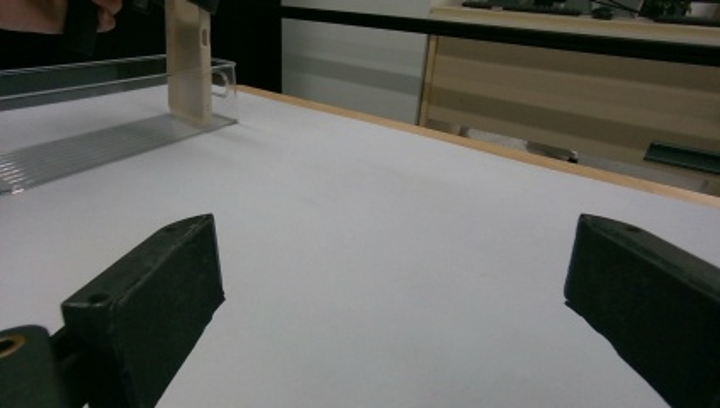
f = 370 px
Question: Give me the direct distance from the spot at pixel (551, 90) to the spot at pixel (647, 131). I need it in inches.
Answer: 12.9 in.

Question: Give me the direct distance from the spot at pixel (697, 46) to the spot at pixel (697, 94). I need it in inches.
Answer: 14.7 in.

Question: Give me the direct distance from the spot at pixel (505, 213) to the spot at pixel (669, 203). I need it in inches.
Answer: 6.8 in.

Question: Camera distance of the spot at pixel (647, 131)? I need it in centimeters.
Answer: 119.9 cm.

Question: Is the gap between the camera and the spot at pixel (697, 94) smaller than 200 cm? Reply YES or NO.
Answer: YES.

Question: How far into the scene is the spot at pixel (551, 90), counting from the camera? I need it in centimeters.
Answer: 130.2 cm.

